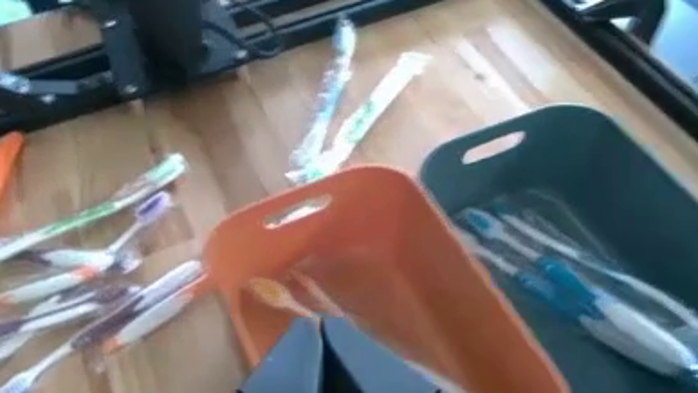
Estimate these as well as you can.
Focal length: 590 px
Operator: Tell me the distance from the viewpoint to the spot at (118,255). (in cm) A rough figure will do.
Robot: 42cm.
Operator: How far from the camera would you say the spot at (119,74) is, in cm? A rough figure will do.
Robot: 53cm.
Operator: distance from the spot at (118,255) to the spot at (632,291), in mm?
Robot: 351mm.
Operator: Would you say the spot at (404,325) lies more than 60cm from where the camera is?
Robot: No.
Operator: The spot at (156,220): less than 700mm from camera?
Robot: Yes.
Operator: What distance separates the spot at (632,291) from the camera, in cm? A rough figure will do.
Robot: 38cm.
